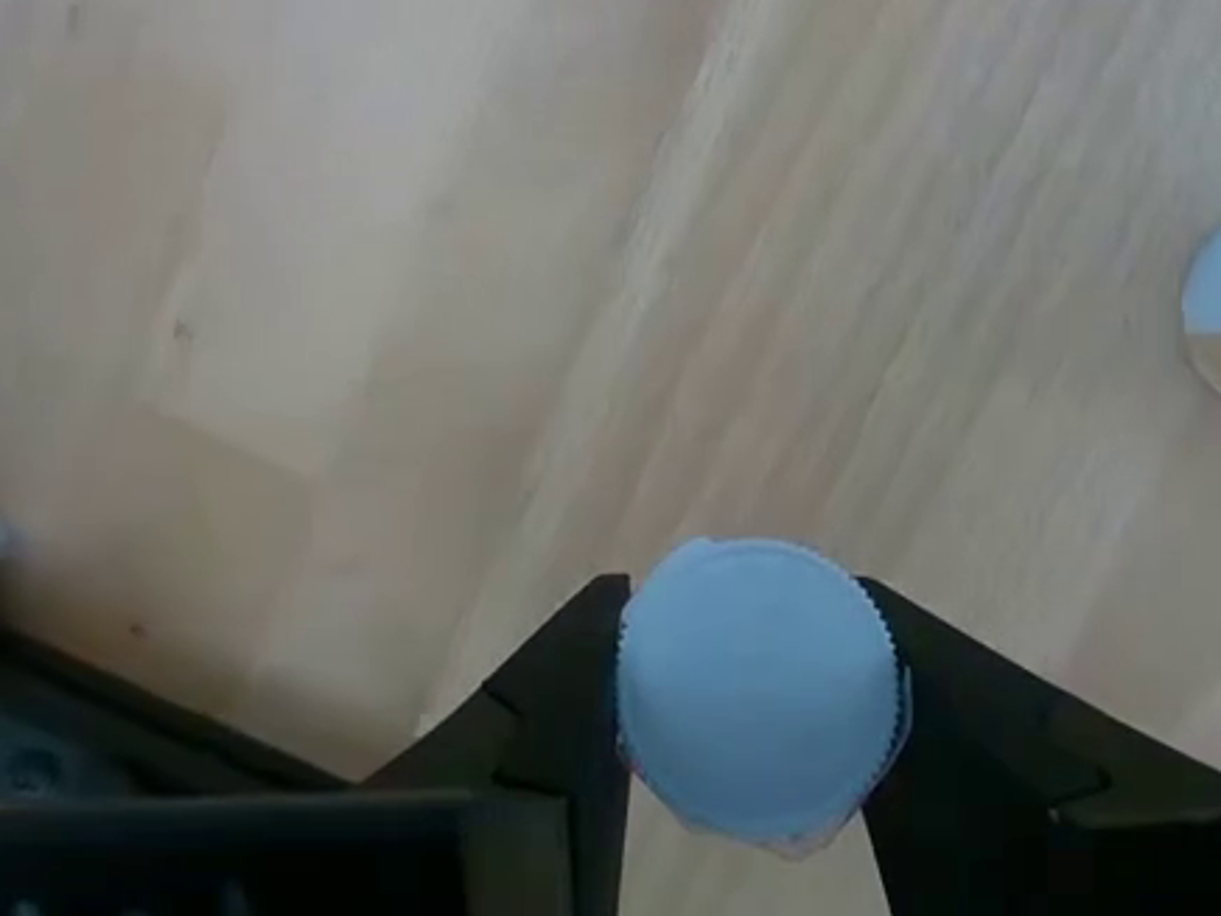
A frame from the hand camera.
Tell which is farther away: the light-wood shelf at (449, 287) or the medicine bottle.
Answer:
For the light-wood shelf versus the medicine bottle, the deeper object is the light-wood shelf.
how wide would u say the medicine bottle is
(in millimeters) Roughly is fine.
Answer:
The medicine bottle measures 27 mm across.
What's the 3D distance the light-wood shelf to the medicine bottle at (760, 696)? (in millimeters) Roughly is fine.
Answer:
The 3D distance between the light-wood shelf and the medicine bottle comes to 132 mm.
